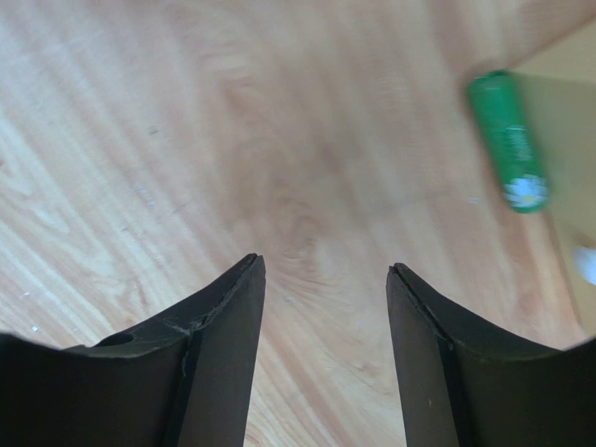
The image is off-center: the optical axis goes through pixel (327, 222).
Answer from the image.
Tell me the coordinates of the white knob in the camera's frame of reference, where the axes are x right, y down, z forward, in millimetres. (120, 20, 179)
Give the vector from the gripper fingertips to the green tube in millimetres, in the camera frame with x right, y down, z forward. (71, -69, 18)
